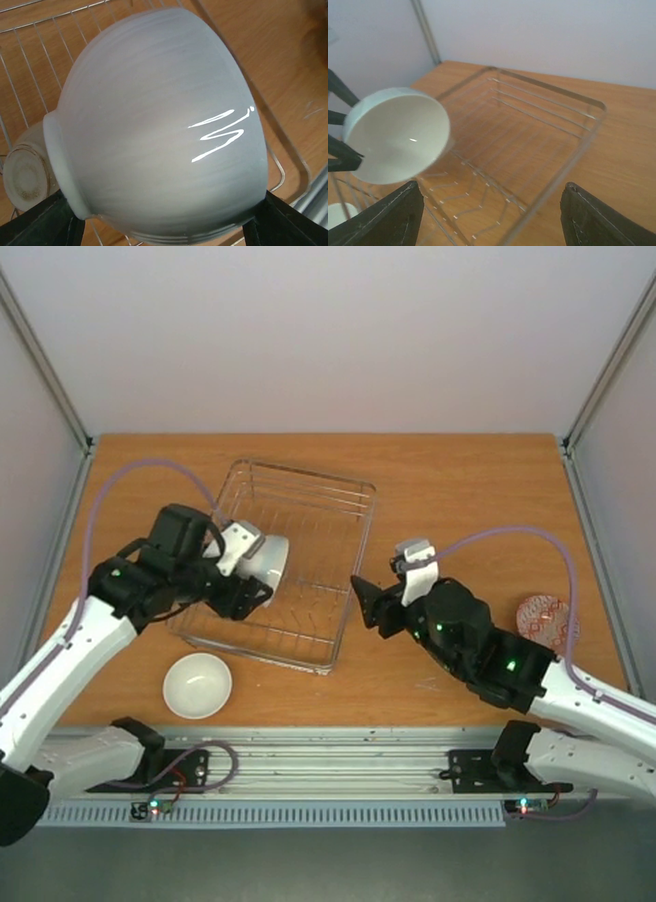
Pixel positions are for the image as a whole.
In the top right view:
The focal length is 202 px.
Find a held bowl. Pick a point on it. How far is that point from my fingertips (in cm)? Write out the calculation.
Where the fingertips would meet: pixel (491, 192), depth ≈ 9.5 cm
Held bowl: pixel (397, 133), depth ≈ 22.9 cm
Ahead = object depth - fingertip depth = 22.9 - 9.5 = 13.4 cm
Right of the fingertips ≈ -10.7 cm
Down from the fingertips ≈ -2.0 cm
Distance = √(ahead² + right² + down²) = √(13.4² + (-10.7)² + (-2.0)²) = 17.3 cm
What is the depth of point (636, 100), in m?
0.494
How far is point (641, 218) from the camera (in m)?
0.304
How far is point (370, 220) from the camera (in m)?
0.058
